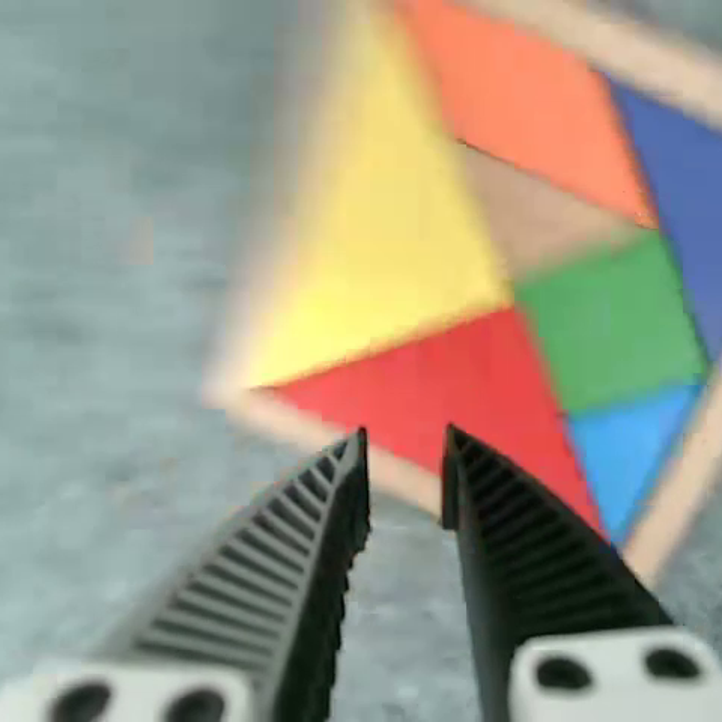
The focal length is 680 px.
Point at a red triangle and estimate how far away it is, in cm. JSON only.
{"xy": [474, 376], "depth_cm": 17.2}
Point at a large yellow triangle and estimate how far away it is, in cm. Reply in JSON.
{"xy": [397, 263], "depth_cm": 16.9}
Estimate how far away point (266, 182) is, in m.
0.175
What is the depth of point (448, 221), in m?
0.163
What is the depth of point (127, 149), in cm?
17.8
